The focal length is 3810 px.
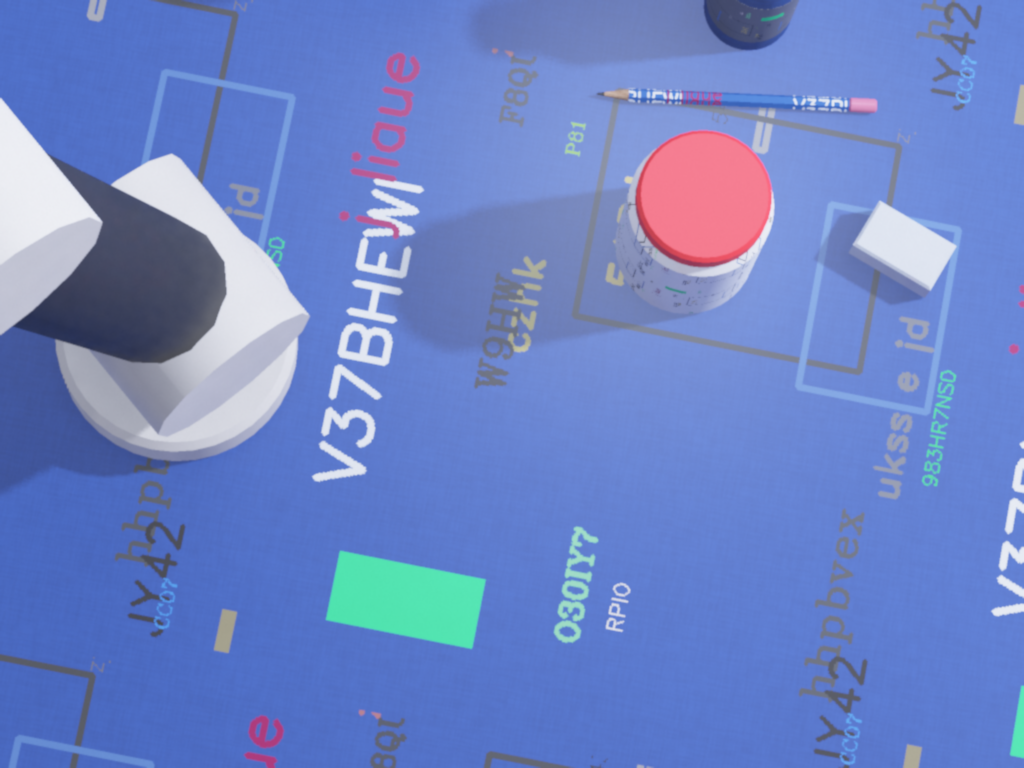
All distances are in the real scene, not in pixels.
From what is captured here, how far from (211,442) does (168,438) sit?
21 mm

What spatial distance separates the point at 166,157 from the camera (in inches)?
71.25

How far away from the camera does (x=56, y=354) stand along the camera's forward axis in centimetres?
193.0

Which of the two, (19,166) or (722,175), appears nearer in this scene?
(19,166)

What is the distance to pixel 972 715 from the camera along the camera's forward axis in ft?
6.287

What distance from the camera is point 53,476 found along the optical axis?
1.918 m

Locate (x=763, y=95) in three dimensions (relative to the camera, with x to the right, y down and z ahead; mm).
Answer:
(130, -149, 1968)

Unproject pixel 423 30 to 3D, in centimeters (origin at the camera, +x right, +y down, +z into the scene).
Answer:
(-4.6, -18.3, 197.3)

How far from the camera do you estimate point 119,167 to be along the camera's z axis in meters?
1.951

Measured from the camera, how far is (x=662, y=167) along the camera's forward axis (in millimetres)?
1849

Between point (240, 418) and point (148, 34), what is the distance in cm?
21.7

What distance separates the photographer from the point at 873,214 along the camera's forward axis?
1944mm

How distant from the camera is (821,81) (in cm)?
197.7

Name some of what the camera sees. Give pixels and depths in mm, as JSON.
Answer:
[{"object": "jar", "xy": [694, 222], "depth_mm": 1844}, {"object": "block", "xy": [902, 249], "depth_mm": 1940}]

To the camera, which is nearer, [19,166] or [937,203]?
[19,166]

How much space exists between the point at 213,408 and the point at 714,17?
0.337 m

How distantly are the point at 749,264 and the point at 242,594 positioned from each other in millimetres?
302

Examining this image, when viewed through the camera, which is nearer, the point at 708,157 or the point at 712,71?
the point at 708,157
